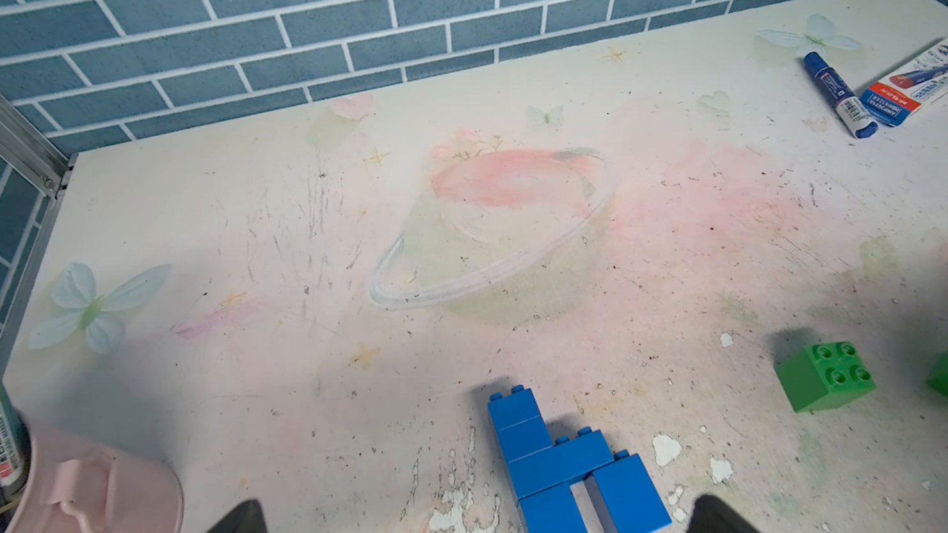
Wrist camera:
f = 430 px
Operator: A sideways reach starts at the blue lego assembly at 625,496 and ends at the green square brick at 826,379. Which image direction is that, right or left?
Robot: Right.
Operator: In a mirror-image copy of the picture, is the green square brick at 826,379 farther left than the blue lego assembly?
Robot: Yes.
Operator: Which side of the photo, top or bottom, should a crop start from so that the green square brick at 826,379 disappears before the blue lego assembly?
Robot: Top.
